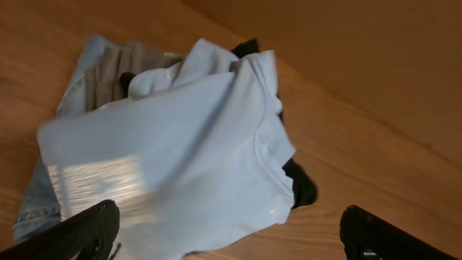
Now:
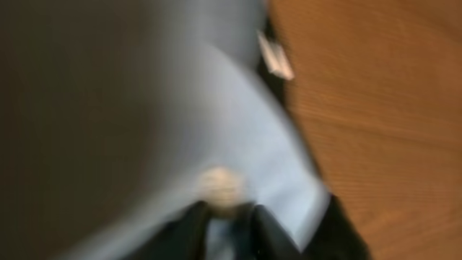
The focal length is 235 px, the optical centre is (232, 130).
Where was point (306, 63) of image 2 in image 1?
[301, 125]
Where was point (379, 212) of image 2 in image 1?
[338, 214]
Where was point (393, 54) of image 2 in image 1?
[352, 130]
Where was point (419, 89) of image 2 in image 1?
[368, 152]
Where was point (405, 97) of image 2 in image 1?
[358, 154]
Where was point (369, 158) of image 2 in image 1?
[333, 180]
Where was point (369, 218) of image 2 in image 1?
[331, 214]
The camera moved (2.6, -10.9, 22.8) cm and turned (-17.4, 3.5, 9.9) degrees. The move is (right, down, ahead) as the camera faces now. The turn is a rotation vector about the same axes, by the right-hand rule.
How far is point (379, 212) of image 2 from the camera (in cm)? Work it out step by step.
Match in image 1: (338, 214)
Lens distortion: small
Without the rotation = (338, 214) rotated by (17.4, -3.5, -9.9) degrees = (323, 122)
Shift in y = 122 − 212 = -90 px
Pixels from centre = 122 − 130 = -8 px
Depth = (focal length × move down − pixels from centre × move ahead) / shift = (235 × (-10.9) − (-8) × 22.8) / (-90) = (-2561.5 − (-182.4)) / (-90) = -2379.1 / (-90) = 26.4 cm
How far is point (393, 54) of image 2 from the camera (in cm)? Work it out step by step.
Match in image 1: (352, 130)
Lens distortion: small
Without the rotation = (352, 130) rotated by (17.4, -3.5, -9.9) degrees = (333, 37)
Shift in x = 333 − 393 = -60 px
Pixels from centre = 333 − 232 = 101 px
Depth = (focal length × move right − pixels from centre × move ahead) / shift = (235 × 2.6 − 101 × 22.8) / (-60) = (611 − 2302.8) / (-60) = -1691.8 / (-60) = 28.2 cm
